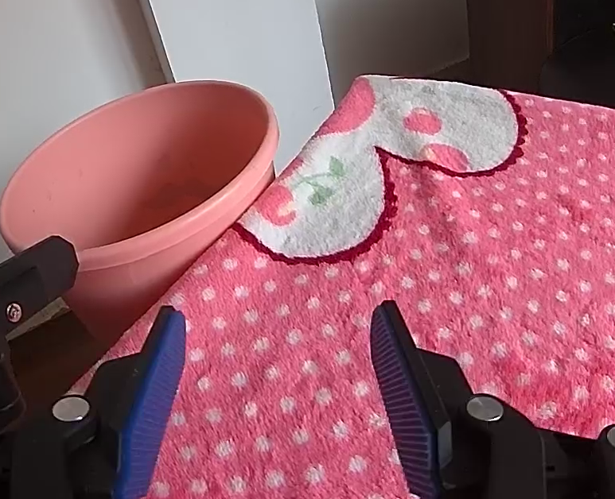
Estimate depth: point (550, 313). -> The camera is 22.0 cm from point (550, 313).
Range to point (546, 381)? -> 19.5 cm from the camera.
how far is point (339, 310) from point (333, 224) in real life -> The distance is about 6.6 cm.
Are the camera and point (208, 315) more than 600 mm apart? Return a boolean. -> False
